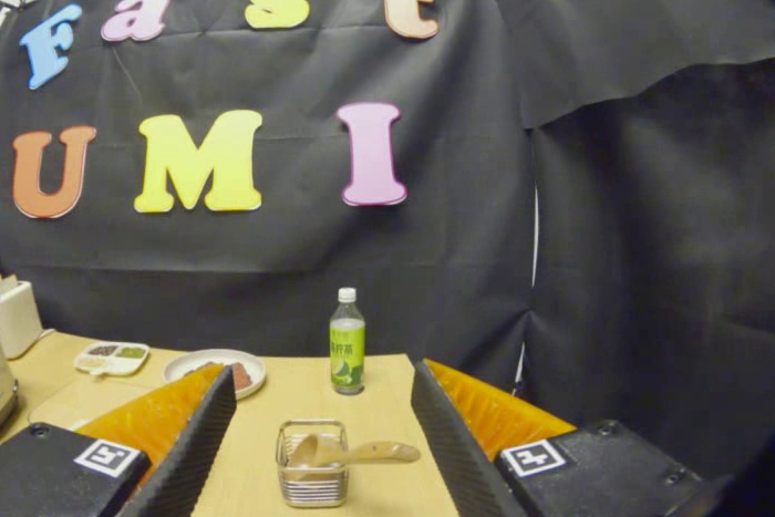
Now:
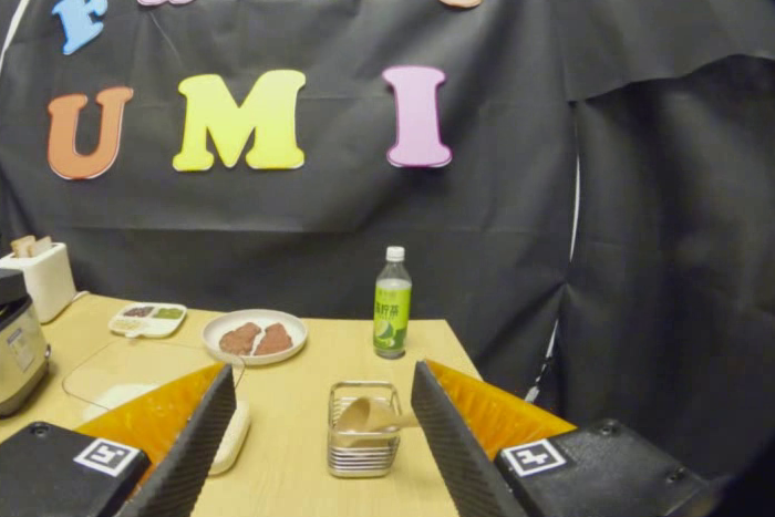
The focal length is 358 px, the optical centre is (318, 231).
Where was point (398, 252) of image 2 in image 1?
[349, 294]
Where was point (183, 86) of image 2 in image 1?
[143, 127]
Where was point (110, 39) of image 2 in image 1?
[74, 75]
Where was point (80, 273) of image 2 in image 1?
[45, 312]
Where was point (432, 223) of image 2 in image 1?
[389, 259]
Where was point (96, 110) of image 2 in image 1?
[60, 148]
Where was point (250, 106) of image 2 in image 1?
[208, 148]
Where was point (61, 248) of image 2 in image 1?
[27, 287]
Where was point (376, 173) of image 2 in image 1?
[332, 212]
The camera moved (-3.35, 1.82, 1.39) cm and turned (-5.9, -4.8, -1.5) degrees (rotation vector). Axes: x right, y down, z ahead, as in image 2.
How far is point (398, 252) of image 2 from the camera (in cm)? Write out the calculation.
Same point in image 1: (349, 294)
Lens distortion: too large to triangulate
Estimated depth ≈ 60.1 cm
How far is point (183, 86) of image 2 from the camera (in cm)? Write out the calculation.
Same point in image 1: (143, 127)
Lens distortion: too large to triangulate
Estimated depth ≈ 86.8 cm
